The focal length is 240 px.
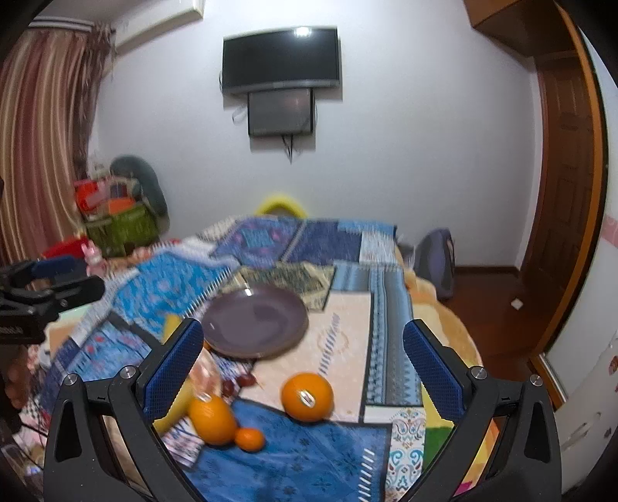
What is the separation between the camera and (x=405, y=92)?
1.13 metres

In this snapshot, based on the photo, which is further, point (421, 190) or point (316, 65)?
point (421, 190)

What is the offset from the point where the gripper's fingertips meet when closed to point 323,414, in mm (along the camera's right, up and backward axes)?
(25, -152, -109)

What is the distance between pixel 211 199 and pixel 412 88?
1538mm

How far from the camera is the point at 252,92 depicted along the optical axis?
3.820 ft

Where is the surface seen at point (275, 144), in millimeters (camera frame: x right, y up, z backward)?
(-165, 693, -1363)

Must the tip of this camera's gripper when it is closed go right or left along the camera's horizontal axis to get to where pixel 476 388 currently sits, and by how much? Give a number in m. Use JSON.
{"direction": "right", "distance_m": 0.059}

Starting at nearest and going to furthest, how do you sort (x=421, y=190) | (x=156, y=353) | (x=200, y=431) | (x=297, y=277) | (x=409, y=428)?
1. (x=156, y=353)
2. (x=200, y=431)
3. (x=409, y=428)
4. (x=297, y=277)
5. (x=421, y=190)

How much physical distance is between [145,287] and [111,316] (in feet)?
0.36

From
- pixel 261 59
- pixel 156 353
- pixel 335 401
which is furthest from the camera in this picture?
pixel 261 59

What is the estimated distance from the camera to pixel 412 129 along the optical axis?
4.035 ft

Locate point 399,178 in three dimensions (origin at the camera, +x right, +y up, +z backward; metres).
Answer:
(0.625, 0.495, -1.376)

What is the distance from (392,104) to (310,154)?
625 millimetres

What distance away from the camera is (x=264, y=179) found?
1465mm

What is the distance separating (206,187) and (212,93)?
66.1 cm

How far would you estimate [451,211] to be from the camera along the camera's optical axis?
1419 mm

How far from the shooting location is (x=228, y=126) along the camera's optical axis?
1327mm

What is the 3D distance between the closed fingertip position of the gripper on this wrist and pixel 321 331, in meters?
0.28

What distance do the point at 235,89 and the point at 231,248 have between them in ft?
3.73

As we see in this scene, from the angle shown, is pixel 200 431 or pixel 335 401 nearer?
pixel 200 431

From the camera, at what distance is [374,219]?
151.3cm

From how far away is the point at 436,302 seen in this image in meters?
0.46

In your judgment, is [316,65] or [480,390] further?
[316,65]

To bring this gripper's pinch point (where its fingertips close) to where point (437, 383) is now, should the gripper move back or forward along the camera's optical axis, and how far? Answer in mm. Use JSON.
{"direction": "back", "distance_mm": 54}

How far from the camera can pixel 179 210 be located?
62.65 inches

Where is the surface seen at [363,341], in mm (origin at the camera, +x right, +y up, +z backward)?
(103, -143, -374)

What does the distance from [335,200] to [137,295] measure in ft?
4.19
